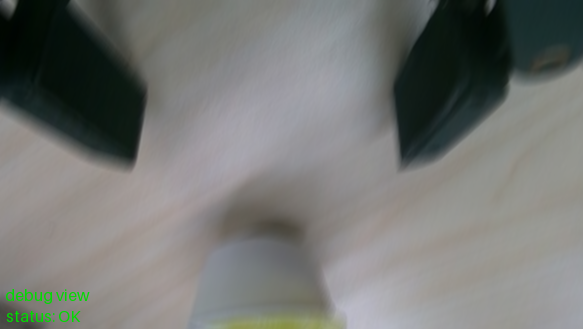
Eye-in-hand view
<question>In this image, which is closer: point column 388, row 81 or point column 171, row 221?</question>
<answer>It looks like point column 388, row 81 is nearer.</answer>
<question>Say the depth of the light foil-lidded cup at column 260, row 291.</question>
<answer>About 10 centimeters from the camera.</answer>
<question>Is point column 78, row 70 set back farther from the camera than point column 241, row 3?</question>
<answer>Nope.</answer>
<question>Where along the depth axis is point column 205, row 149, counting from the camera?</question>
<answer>The camera is 11 centimeters from point column 205, row 149.</answer>
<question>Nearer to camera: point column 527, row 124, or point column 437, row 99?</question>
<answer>point column 437, row 99</answer>
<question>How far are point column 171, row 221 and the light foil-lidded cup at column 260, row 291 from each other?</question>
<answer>Best guess: 5 centimeters.</answer>
